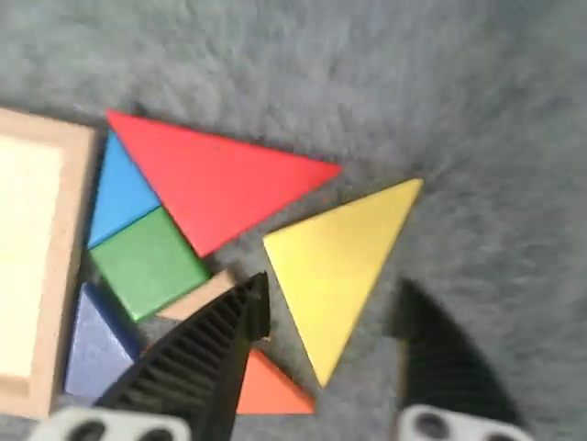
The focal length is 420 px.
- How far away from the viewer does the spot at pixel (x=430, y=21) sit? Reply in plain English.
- Measured from the camera, the spot at pixel (x=430, y=21) is 0.17 m away.
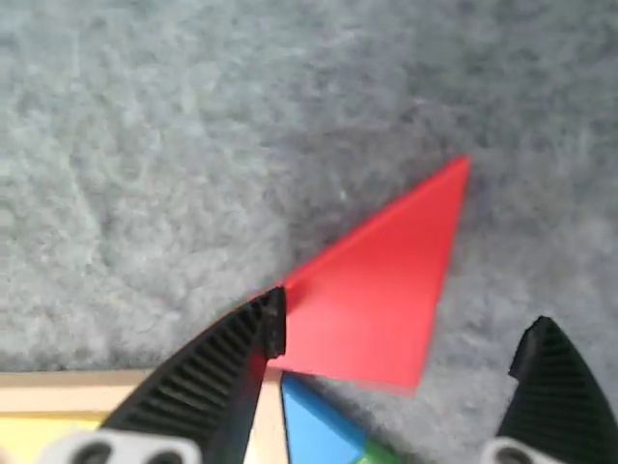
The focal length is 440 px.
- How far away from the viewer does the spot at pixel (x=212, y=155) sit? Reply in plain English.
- Measured from the camera, the spot at pixel (x=212, y=155) is 0.13 m away.
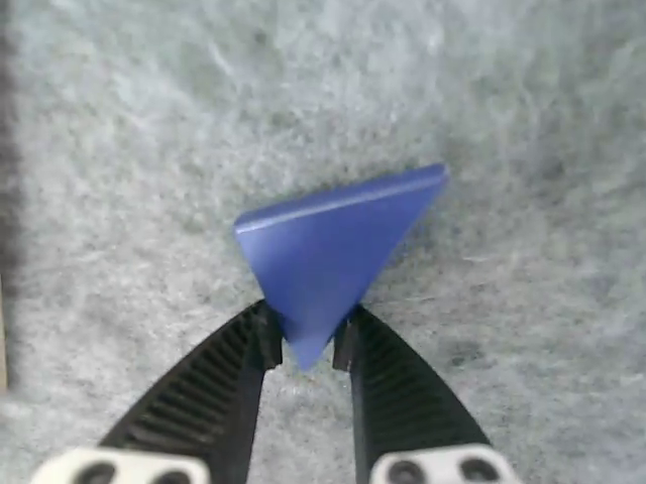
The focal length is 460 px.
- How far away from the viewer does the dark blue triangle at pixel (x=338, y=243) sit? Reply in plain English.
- Measured from the camera, the dark blue triangle at pixel (x=338, y=243) is 0.10 m away.
